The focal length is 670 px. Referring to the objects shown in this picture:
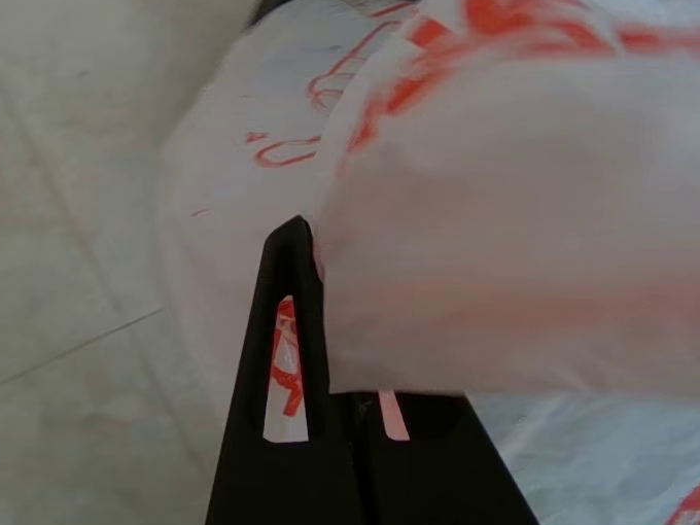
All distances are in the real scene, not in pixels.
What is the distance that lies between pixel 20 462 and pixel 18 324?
0.538 ft

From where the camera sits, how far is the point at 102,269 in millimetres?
681

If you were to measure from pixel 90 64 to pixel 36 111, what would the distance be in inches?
2.76

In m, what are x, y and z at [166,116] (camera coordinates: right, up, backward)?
(-0.186, 0.147, -0.661)

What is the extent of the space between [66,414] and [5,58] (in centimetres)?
37.9

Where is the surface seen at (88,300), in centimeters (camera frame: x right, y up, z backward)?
(-27.9, -4.0, -68.4)

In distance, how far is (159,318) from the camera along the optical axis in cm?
71.0

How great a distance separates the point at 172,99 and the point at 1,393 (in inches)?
14.38

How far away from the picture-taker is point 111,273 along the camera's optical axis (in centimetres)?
68.4

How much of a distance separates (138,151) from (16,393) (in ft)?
0.97

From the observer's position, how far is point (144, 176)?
0.67 metres

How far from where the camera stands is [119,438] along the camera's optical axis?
732mm

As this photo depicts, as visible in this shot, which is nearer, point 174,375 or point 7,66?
point 7,66

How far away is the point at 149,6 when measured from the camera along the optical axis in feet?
2.07

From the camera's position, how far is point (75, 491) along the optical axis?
732 millimetres

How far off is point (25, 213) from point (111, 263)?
0.327 feet

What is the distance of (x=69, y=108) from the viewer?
632mm

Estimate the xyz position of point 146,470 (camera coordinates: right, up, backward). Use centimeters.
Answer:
(-23.5, -24.1, -74.9)

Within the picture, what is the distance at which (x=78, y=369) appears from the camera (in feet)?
2.30
